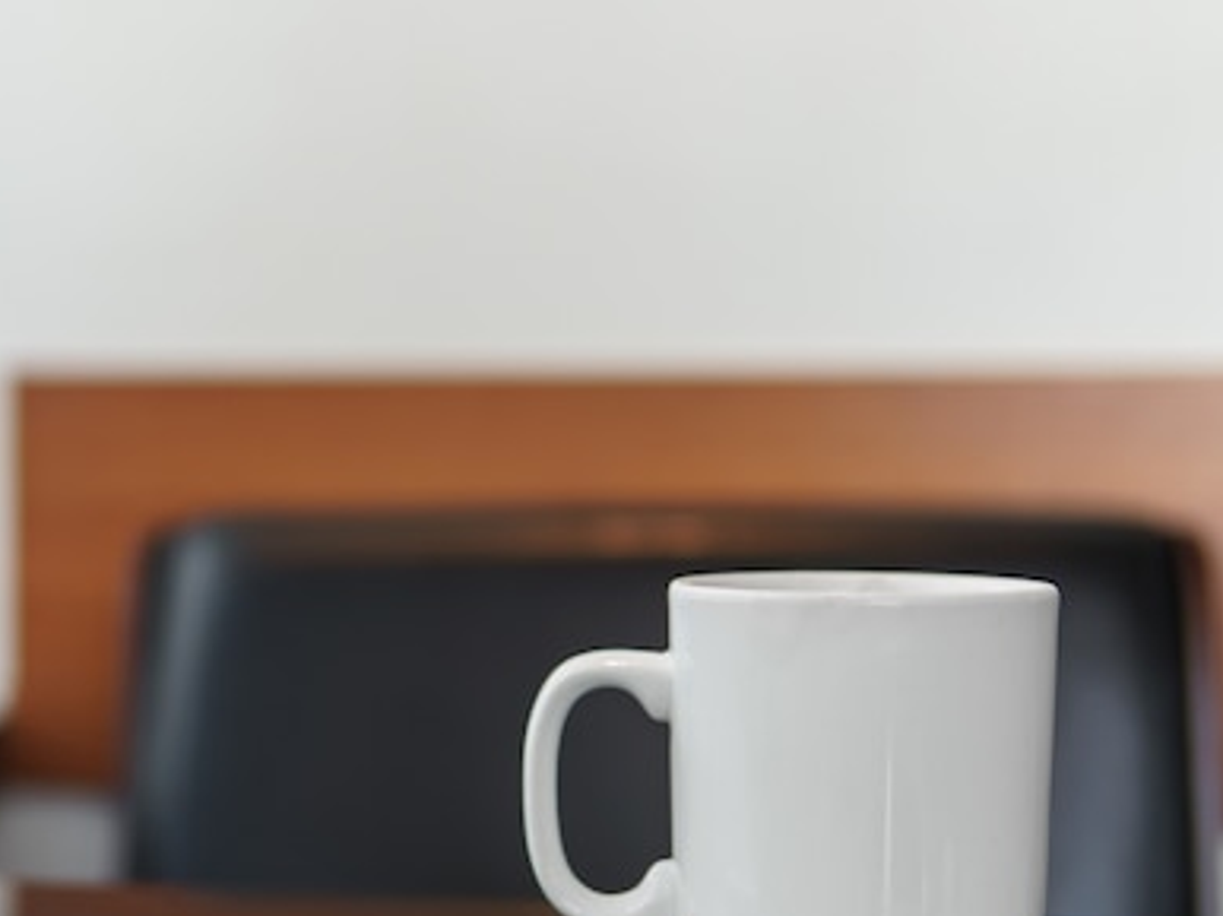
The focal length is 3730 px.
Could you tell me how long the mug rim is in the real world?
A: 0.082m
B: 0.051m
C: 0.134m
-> A
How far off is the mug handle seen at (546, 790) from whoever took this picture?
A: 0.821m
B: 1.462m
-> A
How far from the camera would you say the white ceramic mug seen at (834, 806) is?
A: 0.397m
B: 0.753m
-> B
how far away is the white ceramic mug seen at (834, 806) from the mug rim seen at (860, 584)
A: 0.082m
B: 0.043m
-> A
